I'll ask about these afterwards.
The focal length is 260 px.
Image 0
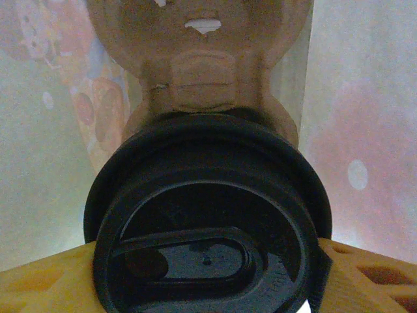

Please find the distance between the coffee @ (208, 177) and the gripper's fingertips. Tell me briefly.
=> Looks like 40 mm.
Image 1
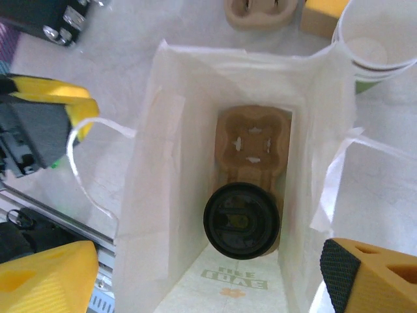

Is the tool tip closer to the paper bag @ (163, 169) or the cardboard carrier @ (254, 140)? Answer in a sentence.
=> The paper bag sits closer.
